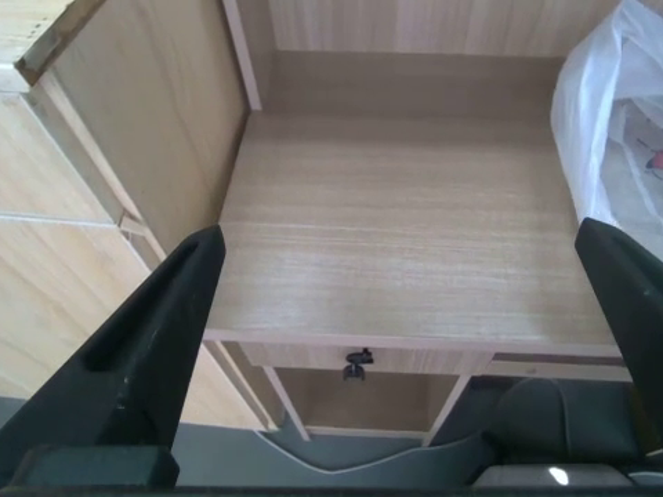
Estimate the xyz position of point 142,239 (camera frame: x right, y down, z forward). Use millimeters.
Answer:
(-174, -8, 434)

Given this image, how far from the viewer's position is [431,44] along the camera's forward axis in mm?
694

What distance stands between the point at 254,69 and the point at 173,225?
9.88 inches

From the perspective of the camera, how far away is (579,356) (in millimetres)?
502

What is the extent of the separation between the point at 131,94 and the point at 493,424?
1.026 m

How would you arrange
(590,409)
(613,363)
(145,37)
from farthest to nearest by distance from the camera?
(590,409) > (613,363) > (145,37)

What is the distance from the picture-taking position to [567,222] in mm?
519

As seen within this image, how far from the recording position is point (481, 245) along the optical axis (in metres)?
0.503

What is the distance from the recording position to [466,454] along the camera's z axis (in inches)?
40.53

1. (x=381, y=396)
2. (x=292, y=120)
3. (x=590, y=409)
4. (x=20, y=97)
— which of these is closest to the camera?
(x=20, y=97)

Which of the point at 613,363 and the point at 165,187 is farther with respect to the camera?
the point at 613,363

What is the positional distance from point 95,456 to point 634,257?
117 mm

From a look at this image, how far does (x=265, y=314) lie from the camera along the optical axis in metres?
0.464

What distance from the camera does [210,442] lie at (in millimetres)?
1078

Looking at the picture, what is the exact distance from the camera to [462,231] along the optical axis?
0.514 meters

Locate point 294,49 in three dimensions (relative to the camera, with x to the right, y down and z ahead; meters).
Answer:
(-0.057, -0.306, 0.717)

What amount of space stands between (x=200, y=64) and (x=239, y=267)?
221 mm

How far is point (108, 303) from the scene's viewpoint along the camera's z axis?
20.74 inches

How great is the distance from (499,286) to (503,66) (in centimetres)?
39.0

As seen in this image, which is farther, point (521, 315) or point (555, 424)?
point (555, 424)

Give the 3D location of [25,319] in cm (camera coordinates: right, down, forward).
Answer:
(-39.3, 9.2, 60.9)

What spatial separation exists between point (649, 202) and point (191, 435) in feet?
3.382

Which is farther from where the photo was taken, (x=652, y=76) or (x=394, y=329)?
(x=652, y=76)
